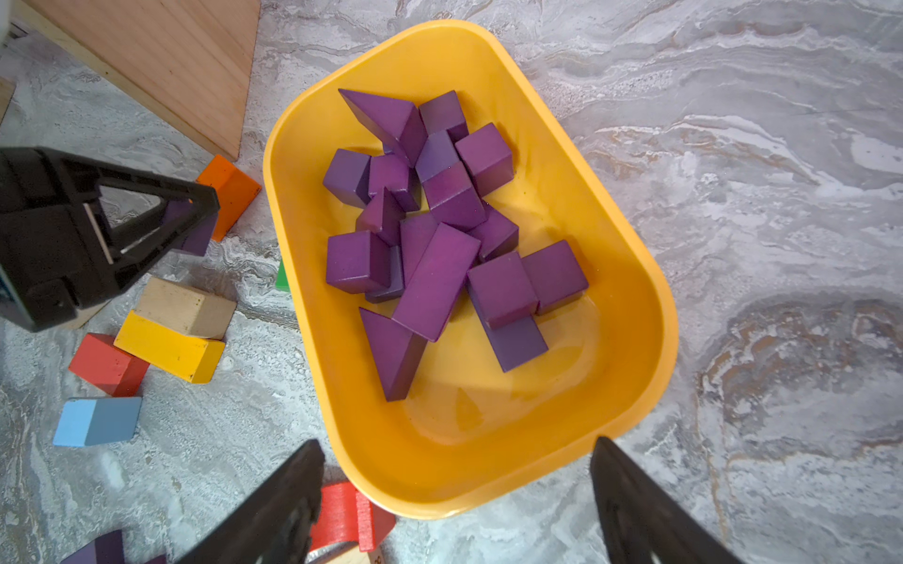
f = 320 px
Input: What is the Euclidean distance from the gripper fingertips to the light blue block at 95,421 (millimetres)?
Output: 288 millimetres
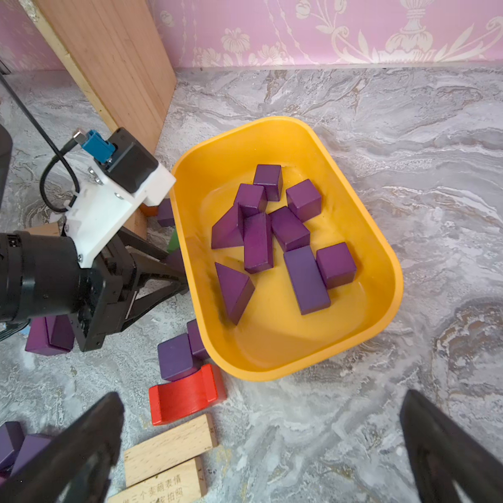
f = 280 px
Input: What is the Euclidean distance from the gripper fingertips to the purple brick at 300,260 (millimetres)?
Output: 200 millimetres
